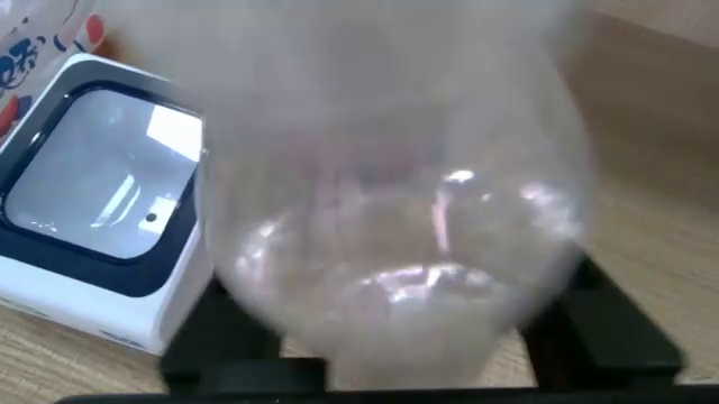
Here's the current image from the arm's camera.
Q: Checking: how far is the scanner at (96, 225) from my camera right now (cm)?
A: It's about 14.4 centimetres away.
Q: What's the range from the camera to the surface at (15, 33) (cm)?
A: Somewhere near 18.1 centimetres.
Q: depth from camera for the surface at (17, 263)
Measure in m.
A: Roughly 0.136 metres from the viewpoint.
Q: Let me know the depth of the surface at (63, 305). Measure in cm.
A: Close to 13.4 centimetres.
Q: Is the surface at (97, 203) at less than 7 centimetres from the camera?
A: No.
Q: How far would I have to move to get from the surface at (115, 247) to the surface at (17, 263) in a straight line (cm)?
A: That's roughly 3.4 centimetres.
